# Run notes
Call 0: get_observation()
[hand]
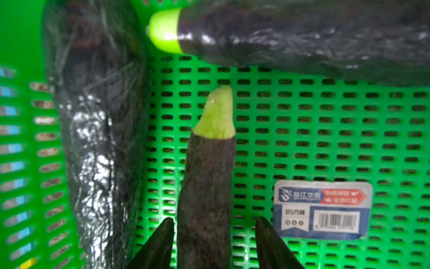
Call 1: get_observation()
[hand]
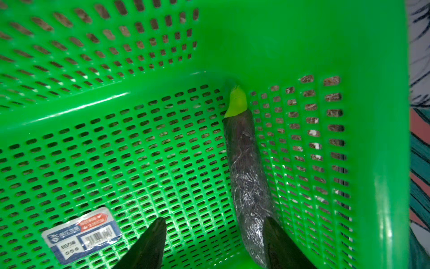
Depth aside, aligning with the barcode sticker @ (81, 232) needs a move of 0.120 meters left and 0.044 meters down.
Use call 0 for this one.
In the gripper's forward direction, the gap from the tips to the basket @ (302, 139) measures 0.017 meters.
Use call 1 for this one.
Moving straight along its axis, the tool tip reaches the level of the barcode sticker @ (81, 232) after 0.022 meters.
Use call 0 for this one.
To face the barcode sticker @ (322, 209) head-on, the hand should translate 0.066 meters right and 0.010 meters up.
